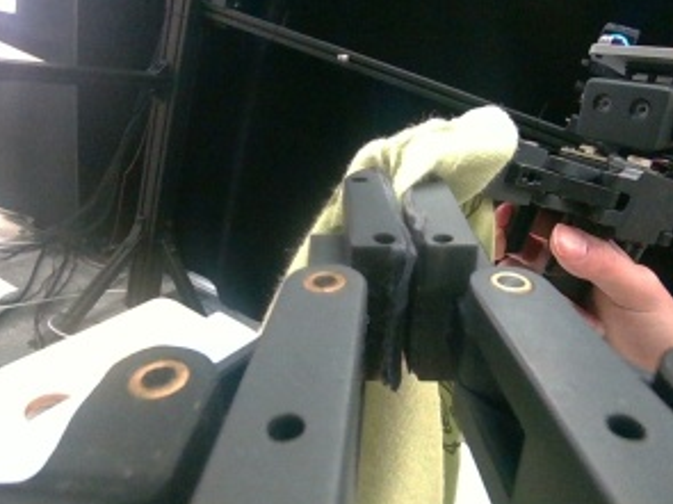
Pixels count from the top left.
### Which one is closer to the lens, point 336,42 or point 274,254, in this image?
Point 336,42.

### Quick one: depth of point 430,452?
113 millimeters.

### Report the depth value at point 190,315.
734 millimeters.

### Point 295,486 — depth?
45 millimeters.

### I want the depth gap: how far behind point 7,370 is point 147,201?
1004 millimeters.

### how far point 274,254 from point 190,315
841 millimeters.

